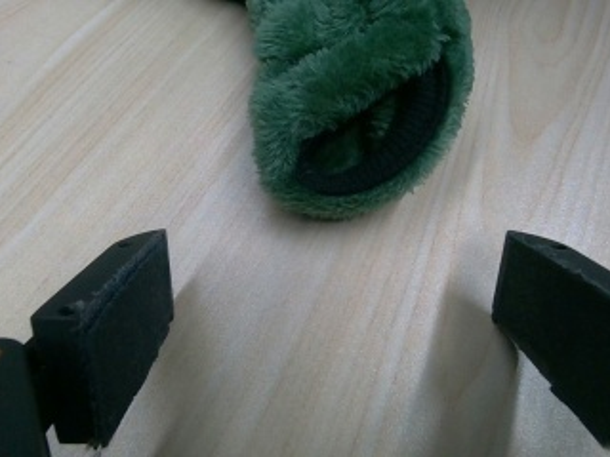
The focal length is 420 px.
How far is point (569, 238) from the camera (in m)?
0.114
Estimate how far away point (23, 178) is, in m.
0.123
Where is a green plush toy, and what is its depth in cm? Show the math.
Position in the image: (363, 88)
Opposite edges: (250, 109), (464, 109)
Apparent span = 464 - 250 = 214 px
Actual span ≈ 5.2 cm
Depth = focal length × actual span / apparent span = 420 × 5.2 / 214 = 10.2 cm
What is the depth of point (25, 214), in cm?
11.7
